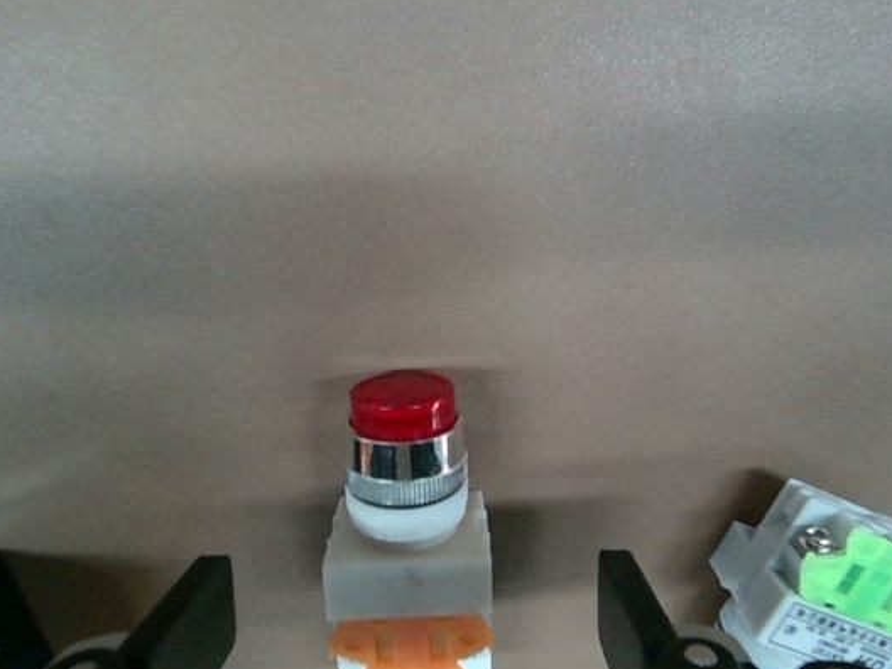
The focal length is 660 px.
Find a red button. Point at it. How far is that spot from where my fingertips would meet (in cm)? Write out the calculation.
Where the fingertips would meet: pixel (418, 570), depth ≈ 16.4 cm
Red button: pixel (404, 404), depth ≈ 13.6 cm
Ahead = object depth - fingertip depth = 13.6 - 16.4 = -2.8 cm
Right of the fingertips ≈ -0.1 cm
Down from the fingertips ≈ -4.5 cm
Straight-line distance = sqrt(ahead^2 + right^2 + down^2) = sqrt((-2.8)^2 + (-0.1)^2 + (-4.5)^2) = 5.3 cm
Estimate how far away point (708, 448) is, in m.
0.167
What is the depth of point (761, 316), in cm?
15.8
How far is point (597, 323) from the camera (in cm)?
15.7
